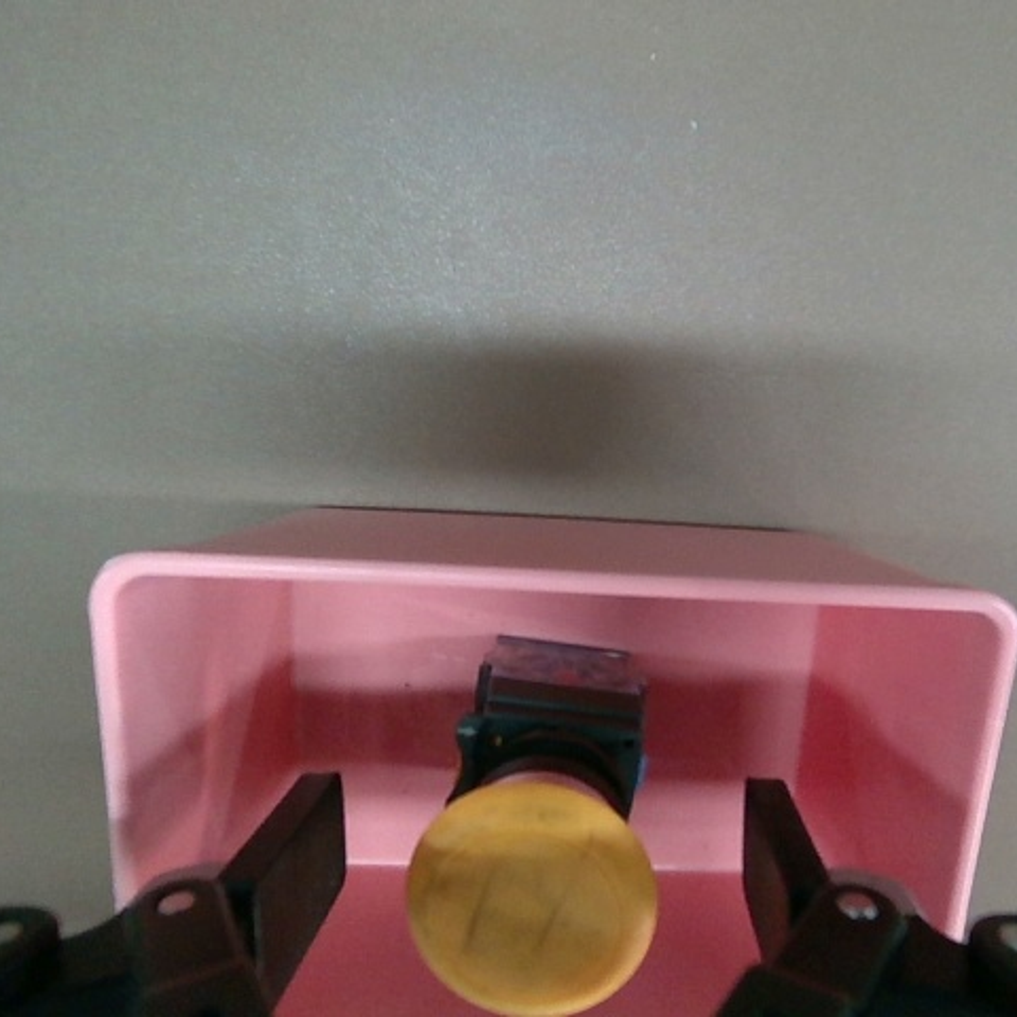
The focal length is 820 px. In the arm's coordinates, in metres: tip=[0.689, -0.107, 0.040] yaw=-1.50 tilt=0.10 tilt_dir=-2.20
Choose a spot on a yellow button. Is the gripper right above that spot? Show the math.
Yellow button: pixel (532, 899)
Spot straight below the gripper: (551, 810)
Gap right in the image ≈ -0.003 m
Gap up in the image ≈ 0.010 m (as if seen from straight overhead; perspective puts the point's pixel below the landing spot)
Image right, in the arm's axes = (cos(yaw), sin(yaw)) = (cos(-1.50), sin(-1.50)) = (0.071, -0.997)
Image up, in the arm's axes = (-sin(yaw), cos(yaw)) = (0.997, 0.071)
Move = gap right · image right + gap up · image up = -0.003 · (0.071, -0.997) + 0.010 · (0.997, 0.071) = (0.010, 0.004) m
New position = tip + move = (0.689, -0.107) + (0.010, 0.004) = (0.699, -0.103) m
Distance to move = √(0.010² + 0.004²) = 0.011 m
Lined up (within 0.02 m)? 0.011 < 0.02, so yes
